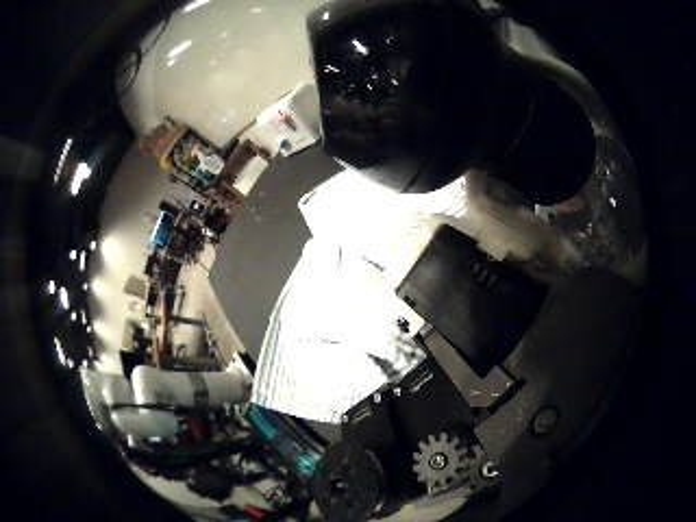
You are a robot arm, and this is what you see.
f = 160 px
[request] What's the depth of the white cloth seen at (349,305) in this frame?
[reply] 22.3 cm
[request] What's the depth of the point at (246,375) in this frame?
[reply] 35.7 cm
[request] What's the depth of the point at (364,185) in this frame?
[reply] 30.9 cm
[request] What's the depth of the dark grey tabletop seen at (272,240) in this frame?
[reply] 39.5 cm
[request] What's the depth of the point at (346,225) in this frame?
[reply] 29.1 cm
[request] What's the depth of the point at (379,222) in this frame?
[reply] 26.3 cm
